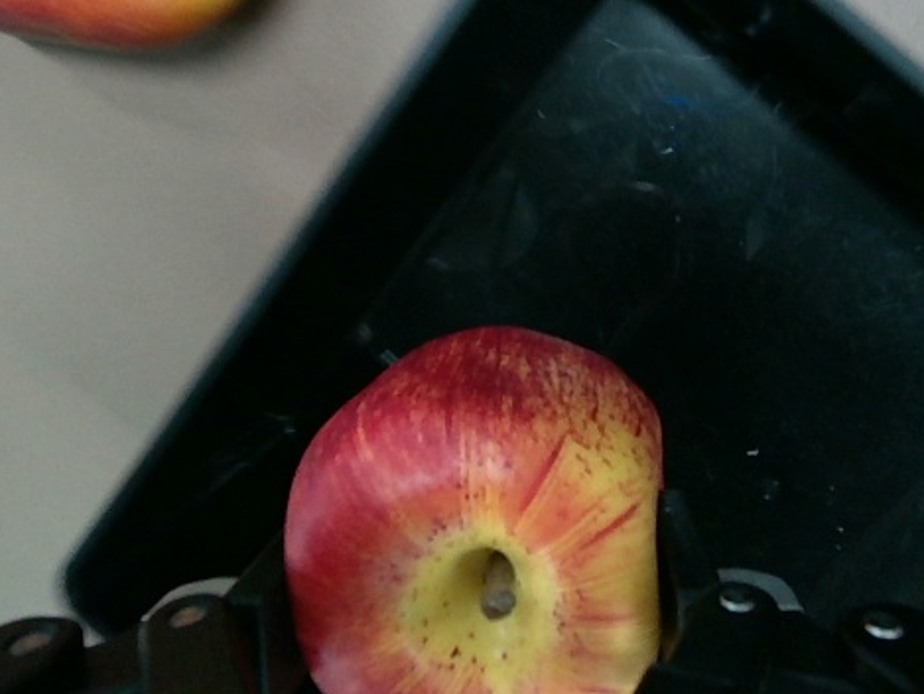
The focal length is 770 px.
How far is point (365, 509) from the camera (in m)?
0.12
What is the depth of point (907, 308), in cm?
24.8
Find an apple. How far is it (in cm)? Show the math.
Position in the image: (471, 513)
Edges: (288, 514), (655, 514)
Size in pixels = 655 - 288 = 367 px
Actual size: about 6.1 cm
Depth = focal length * actual size / size in pixels = 770 * 6.1 / 367 = 12.8 cm
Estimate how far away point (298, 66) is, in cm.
26.8
